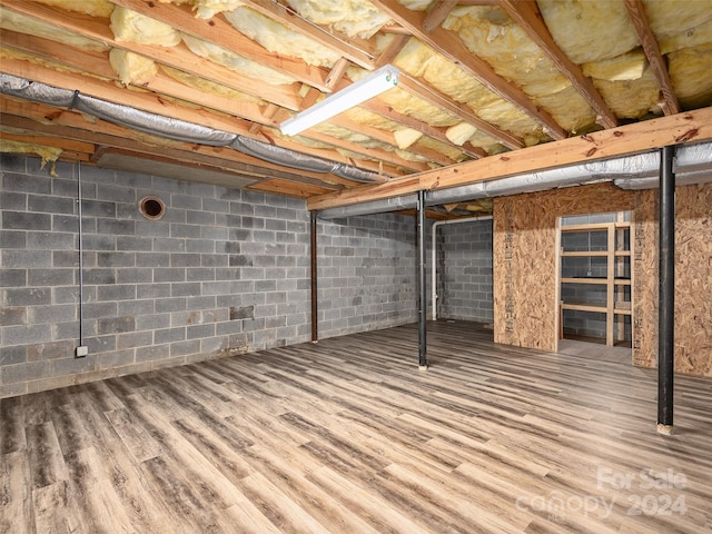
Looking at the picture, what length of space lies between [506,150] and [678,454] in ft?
8.96

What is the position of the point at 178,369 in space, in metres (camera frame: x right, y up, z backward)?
(-2.03, -1.18, -4.13)

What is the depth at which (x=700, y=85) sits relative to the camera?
2.26m

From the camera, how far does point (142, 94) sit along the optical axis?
8.03ft

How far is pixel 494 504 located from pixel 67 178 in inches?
178

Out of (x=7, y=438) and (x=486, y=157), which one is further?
(x=486, y=157)

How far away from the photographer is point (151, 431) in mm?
2580

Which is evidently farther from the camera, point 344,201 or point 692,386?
point 344,201

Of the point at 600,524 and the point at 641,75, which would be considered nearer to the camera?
the point at 600,524

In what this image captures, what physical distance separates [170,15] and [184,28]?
7cm

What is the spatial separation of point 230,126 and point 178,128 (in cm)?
41

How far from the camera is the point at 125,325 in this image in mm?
3930

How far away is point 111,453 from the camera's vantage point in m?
2.28

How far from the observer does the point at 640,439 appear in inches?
93.4

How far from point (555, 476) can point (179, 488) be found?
2024mm

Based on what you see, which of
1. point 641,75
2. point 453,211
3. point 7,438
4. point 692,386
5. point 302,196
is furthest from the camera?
point 453,211

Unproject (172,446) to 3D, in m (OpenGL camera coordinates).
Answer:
(-1.20, -1.17, -2.36)

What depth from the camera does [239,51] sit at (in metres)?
1.83

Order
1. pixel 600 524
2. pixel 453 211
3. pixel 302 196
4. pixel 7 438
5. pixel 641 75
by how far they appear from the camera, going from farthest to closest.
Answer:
pixel 453 211 → pixel 302 196 → pixel 7 438 → pixel 641 75 → pixel 600 524

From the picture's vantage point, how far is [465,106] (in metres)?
2.56

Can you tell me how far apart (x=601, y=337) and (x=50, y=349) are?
24.1ft

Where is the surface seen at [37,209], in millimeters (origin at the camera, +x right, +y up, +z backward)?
(-3066, 551, -3471)

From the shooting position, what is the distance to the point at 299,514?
1706 millimetres
